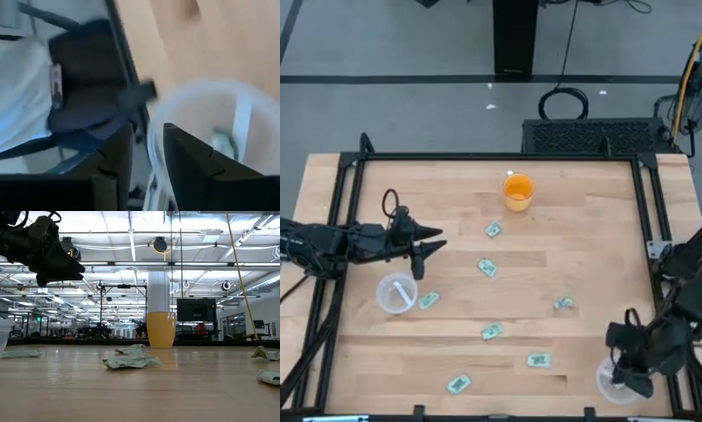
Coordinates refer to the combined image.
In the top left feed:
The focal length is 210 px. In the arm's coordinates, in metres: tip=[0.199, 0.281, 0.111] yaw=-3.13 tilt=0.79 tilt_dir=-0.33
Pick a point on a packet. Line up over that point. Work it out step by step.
Packet: at (222, 142)
Where the gripper would land: (223, 105)
Gap right in the picture ~ 0.005 m
Gap up in the picture ~ -0.032 m
Picture right, in the arm's axes = (cos(yaw), sin(yaw)) = (cos(-3.13), sin(-3.13)) = (-1.000, -0.012)
Picture up, in the arm's axes = (-sin(yaw), cos(yaw)) = (0.012, -1.000)
Move = gap right * picture right + gap up * picture up = 0.005 * (-1.000, -0.012) + (-0.032) * (0.012, -1.000) = (-0.005, 0.032) m
Goal = tip + move = (0.199, 0.281) + (-0.005, 0.032) = (0.194, 0.313) m
Length of the move = sqrt((-0.005)**2 + 0.032**2) = 0.032 m
Lined up already (within 0.02 m)? 0.032 >= 0.02, so no
